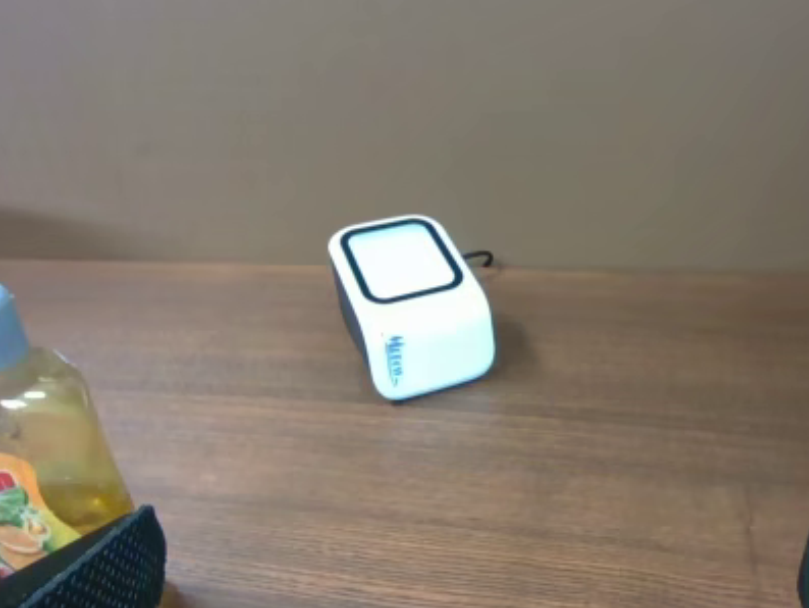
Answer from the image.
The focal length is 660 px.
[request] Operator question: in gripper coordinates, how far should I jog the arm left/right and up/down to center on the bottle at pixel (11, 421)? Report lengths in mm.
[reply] left by 175 millimeters, down by 69 millimeters
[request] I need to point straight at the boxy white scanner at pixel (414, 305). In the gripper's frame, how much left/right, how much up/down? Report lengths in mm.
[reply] left by 47 millimeters, down by 112 millimeters
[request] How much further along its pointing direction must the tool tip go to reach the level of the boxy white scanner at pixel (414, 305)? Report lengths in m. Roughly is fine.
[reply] 0.33 meters
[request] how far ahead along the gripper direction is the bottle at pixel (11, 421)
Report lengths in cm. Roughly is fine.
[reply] 13 centimeters
